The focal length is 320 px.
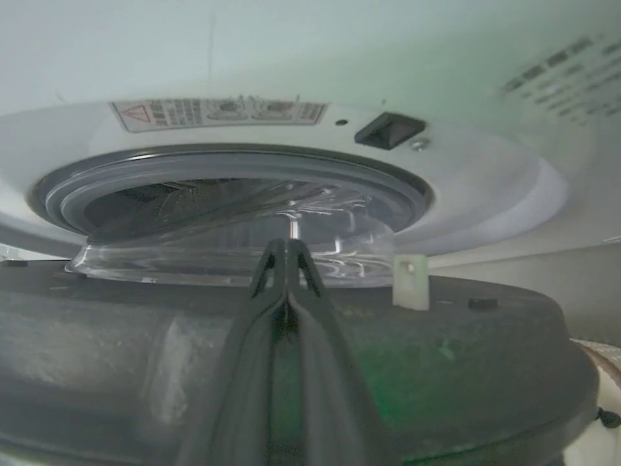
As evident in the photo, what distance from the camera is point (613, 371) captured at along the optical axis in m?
0.320

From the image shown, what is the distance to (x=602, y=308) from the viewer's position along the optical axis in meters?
0.432

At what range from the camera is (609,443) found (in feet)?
1.218

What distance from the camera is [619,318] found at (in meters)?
0.420
